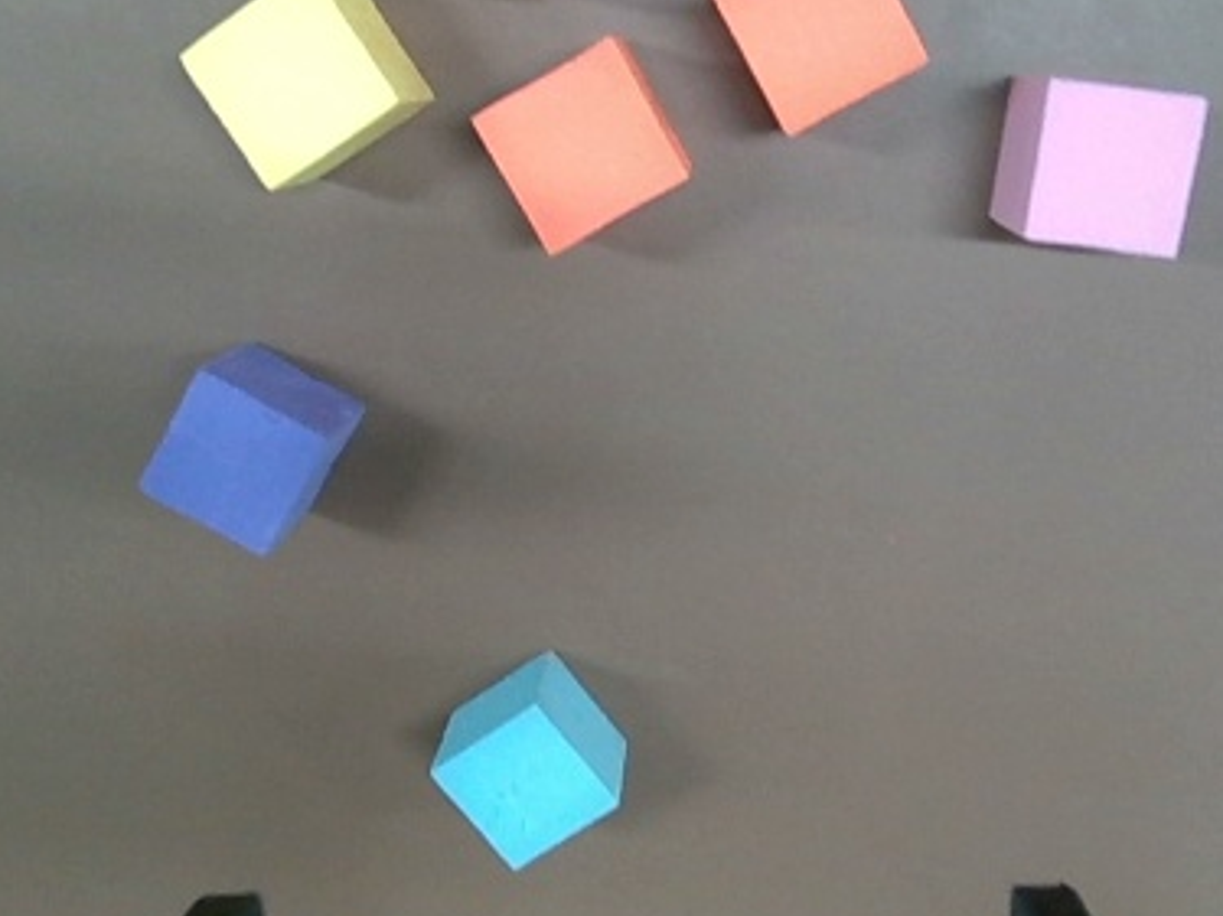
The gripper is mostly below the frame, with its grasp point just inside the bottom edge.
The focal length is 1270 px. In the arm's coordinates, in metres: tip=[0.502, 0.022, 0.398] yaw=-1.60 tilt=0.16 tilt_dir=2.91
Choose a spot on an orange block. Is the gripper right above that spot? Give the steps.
Orange block: pixel (816, 14)
Going straight down, the gripper lands at: (718, 333)
Gap right in the image ~ 0.039 m
Gap up in the image ~ 0.129 m
Image right, in the arm's axes = (cos(yaw), sin(yaw)) = (cos(-1.60), sin(-1.60)) = (-0.029, -1.000)
Image up, in the arm's axes = (-sin(yaw), cos(yaw)) = (1.000, -0.029)
Move = gap right * image right + gap up * image up = 0.039 * (-0.029, -1.000) + 0.129 * (1.000, -0.029) = (0.128, -0.043) m
Target = tip + move = (0.502, 0.022) + (0.128, -0.043) = (0.630, -0.021) m
Length of the move = sqrt(0.128**2 + (-0.043)**2) = 0.135 m
Lined up (within 0.02 m)? 0.135 >= 0.02, so no
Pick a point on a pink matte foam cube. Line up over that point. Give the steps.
Pink matte foam cube: pixel (1097, 161)
Going straight down, the gripper lands at: (718, 333)
Gap right in the image ~ 0.144 m
Gap up in the image ~ 0.075 m
Image right, in the arm's axes = (cos(yaw), sin(yaw)) = (cos(-1.60), sin(-1.60)) = (-0.029, -1.000)
Image up, in the arm's axes = (-sin(yaw), cos(yaw)) = (1.000, -0.029)
Move = gap right * image right + gap up * image up = 0.144 * (-0.029, -1.000) + 0.075 * (1.000, -0.029) = (0.071, -0.146) m
Target = tip + move = (0.502, 0.022) + (0.071, -0.146) = (0.573, -0.124) m
Length of the move = sqrt(0.071**2 + (-0.146)**2) = 0.162 m
Lined up to begin with (within 0.02 m)? 0.162 >= 0.02, so no
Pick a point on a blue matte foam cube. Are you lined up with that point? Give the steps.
Blue matte foam cube: pixel (256, 431)
Going straight down, the gripper lands at: (718, 333)
Gap right in the image ~ -0.184 m
Gap up in the image ~ -0.026 m
Image right, in the arm's axes = (cos(yaw), sin(yaw)) = (cos(-1.60), sin(-1.60)) = (-0.029, -1.000)
Image up, in the arm's axes = (-sin(yaw), cos(yaw)) = (1.000, -0.029)
Move = gap right * image right + gap up * image up = -0.184 * (-0.029, -1.000) + (-0.026) * (1.000, -0.029) = (-0.021, 0.185) m
Target = tip + move = (0.502, 0.022) + (-0.021, 0.185) = (0.481, 0.207) m
Length of the move = sqrt((-0.021)**2 + 0.185**2) = 0.186 m
Lined up (within 0.02 m)? 0.186 >= 0.02, so no
